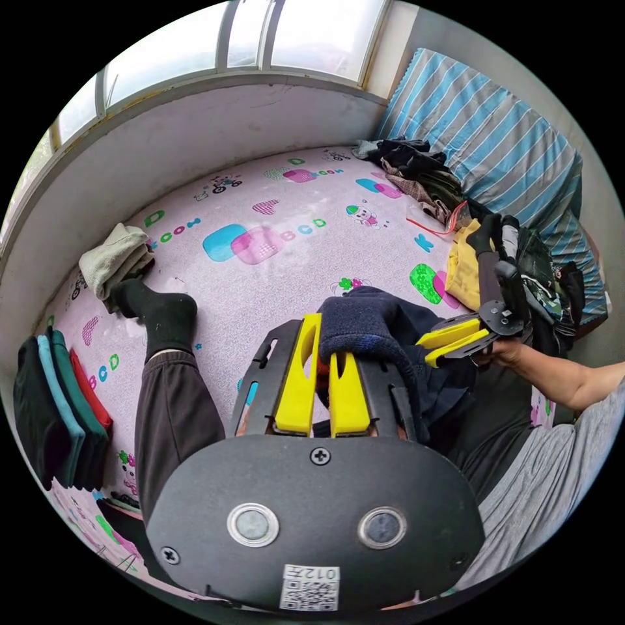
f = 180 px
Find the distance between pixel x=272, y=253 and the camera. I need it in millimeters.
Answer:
about 636 mm
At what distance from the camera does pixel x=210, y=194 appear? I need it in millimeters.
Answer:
about 730 mm
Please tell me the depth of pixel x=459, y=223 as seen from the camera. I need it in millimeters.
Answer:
about 881 mm
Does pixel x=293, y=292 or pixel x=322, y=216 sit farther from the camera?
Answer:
pixel x=322, y=216
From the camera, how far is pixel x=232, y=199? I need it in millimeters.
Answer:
about 728 mm
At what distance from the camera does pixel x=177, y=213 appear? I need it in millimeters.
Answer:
about 659 mm
